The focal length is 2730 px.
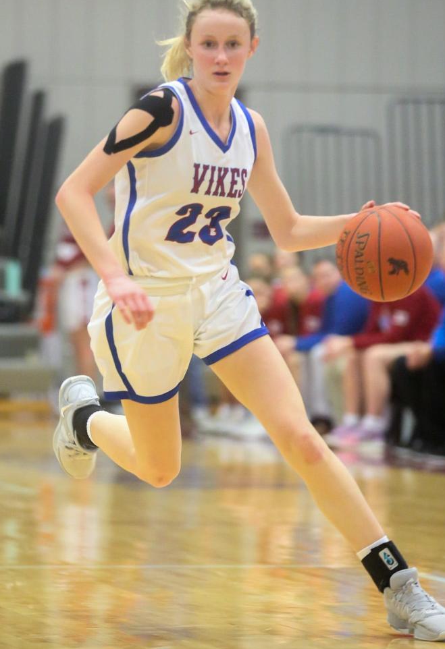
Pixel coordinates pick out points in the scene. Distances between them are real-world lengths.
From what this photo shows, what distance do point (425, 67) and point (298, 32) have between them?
1.41 meters

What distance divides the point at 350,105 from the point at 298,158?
1440 millimetres

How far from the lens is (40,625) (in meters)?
6.25

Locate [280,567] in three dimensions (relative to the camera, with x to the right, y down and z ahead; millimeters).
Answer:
(170, 712, 7981)

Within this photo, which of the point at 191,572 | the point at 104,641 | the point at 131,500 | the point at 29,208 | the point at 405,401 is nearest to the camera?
the point at 104,641

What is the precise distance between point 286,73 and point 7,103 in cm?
323

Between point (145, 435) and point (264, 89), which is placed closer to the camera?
point (145, 435)

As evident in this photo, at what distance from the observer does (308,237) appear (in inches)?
276

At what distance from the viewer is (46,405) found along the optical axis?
24.2 metres

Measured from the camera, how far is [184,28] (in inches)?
262

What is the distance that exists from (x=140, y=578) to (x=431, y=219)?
20767 millimetres

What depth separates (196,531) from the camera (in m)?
9.55

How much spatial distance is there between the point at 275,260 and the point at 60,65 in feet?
21.0

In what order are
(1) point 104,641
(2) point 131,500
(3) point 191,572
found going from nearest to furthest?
(1) point 104,641 < (3) point 191,572 < (2) point 131,500

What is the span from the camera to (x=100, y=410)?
7887 mm

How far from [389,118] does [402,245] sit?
21975mm

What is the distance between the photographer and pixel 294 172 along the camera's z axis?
27.9 metres

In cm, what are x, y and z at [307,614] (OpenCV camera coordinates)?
(20, 70, 657)

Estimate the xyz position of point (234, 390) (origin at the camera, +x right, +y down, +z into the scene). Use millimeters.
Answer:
(29, 159, 6509)

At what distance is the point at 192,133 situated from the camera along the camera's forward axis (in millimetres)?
6378

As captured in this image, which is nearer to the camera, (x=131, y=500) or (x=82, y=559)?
(x=82, y=559)

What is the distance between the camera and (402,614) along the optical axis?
6.09m

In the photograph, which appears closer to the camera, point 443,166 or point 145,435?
point 145,435
